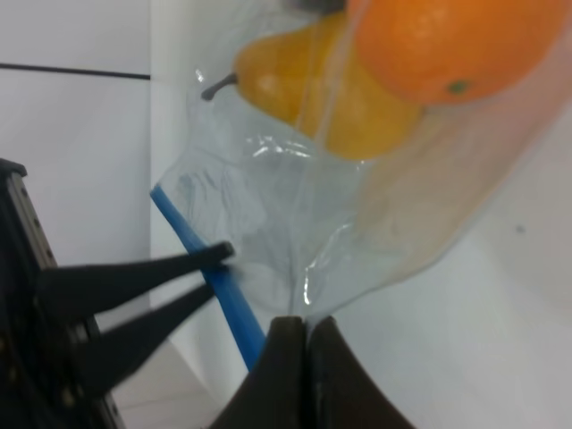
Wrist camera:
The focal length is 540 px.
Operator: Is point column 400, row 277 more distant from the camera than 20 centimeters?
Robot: yep
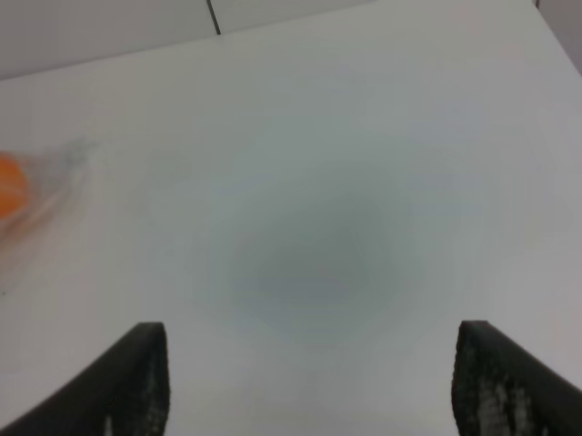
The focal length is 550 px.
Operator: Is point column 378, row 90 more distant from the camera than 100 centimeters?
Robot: nope
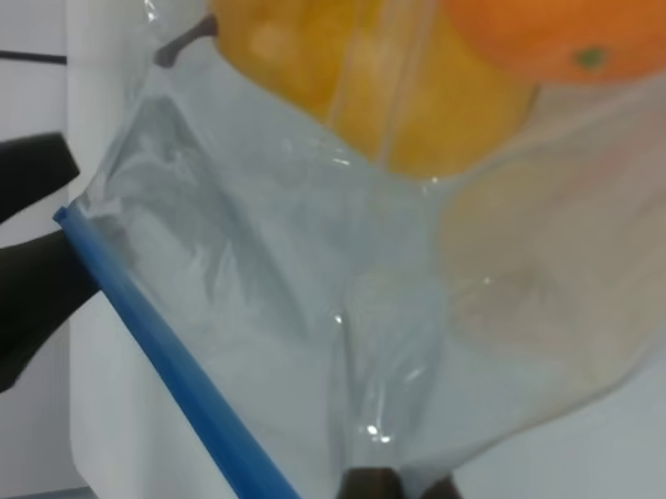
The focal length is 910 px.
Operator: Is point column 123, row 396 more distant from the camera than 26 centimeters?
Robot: yep
